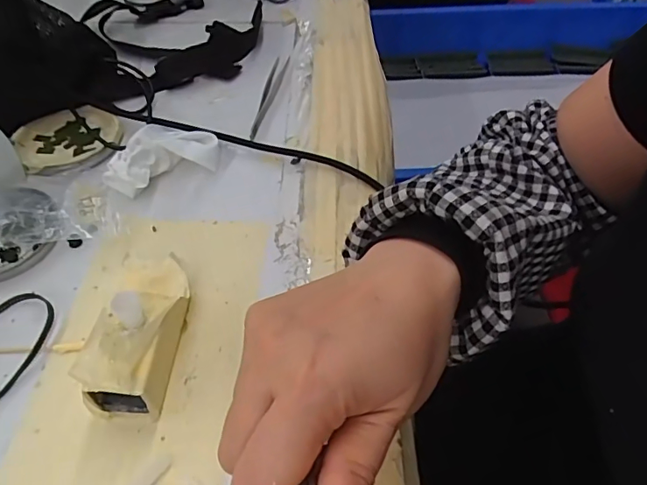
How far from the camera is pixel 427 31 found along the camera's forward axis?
2.518 feet

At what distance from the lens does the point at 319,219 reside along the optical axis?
0.349 m

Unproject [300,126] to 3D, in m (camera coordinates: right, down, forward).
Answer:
(-0.019, -0.095, 0.413)

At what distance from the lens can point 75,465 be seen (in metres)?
0.242

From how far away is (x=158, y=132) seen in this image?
39.4 centimetres

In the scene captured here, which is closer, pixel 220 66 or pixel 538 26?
pixel 220 66

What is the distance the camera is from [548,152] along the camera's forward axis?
32.0 centimetres

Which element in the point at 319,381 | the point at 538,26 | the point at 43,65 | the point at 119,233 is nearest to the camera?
the point at 319,381

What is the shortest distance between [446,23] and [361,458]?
2.451 feet

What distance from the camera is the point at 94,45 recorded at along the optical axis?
42.7 centimetres

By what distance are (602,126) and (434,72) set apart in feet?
1.638

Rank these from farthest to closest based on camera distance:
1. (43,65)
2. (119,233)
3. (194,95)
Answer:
1. (194,95)
2. (43,65)
3. (119,233)

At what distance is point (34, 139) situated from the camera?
0.403 meters

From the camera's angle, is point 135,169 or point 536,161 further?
point 135,169

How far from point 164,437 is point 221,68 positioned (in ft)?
1.101

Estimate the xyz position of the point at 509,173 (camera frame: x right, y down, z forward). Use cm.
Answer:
(11.1, -4.1, 30.1)

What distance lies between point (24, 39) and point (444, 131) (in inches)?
21.69

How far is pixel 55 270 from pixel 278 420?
222 mm

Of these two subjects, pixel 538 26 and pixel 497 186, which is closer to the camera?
pixel 497 186

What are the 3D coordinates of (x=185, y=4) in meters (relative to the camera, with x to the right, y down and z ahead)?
(-0.158, -0.271, 0.569)

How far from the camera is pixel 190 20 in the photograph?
1.814 ft

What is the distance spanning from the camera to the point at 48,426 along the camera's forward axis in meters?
0.254

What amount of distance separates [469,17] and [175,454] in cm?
75.8
